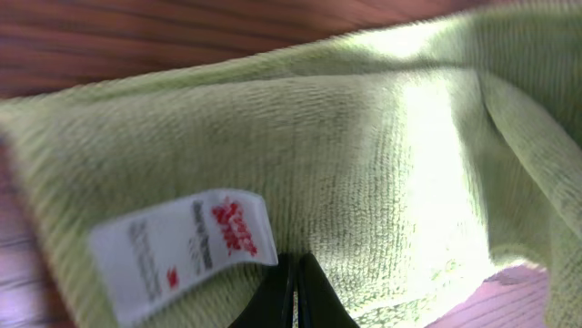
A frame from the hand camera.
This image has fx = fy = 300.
> To bring the green cloth @ (396, 131) to the middle of the view, should the viewport pan left or right?
Right.
> Suppose two grippers wait at opposite side edges of the image. Which one, left or right, has the longer reach to the white tag @ (160, 249)?
Right.
